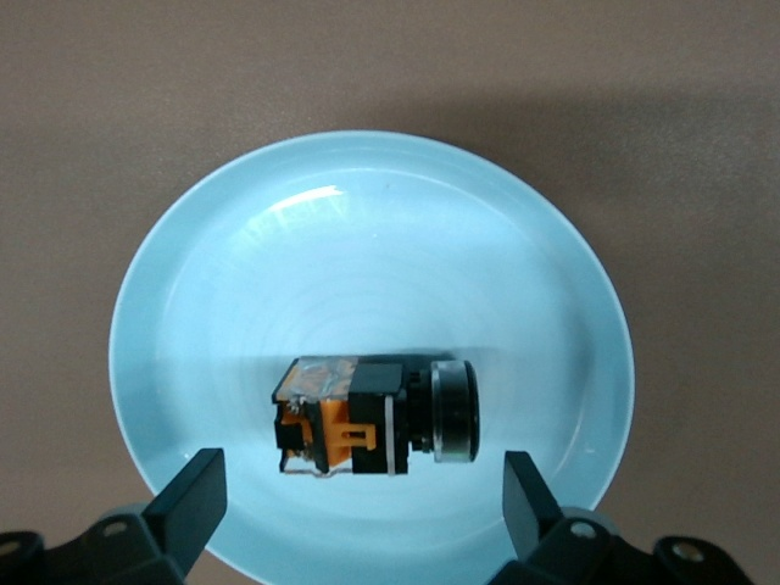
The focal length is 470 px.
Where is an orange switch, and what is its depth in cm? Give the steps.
Pixel: (372, 421)
Endpoints: (276, 418), (479, 412)
Size in pixels = √((479 - 276)² + (418 - 412)²) = 203 px
Physical size ≈ 6.6 cm
Distance = focal length × physical size / size in pixels = 470 × 6.6 / 203 = 15.3 cm
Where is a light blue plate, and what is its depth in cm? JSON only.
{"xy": [366, 233], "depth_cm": 16.5}
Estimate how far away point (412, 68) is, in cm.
15.3
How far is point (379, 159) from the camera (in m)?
0.15
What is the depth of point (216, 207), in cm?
15.9
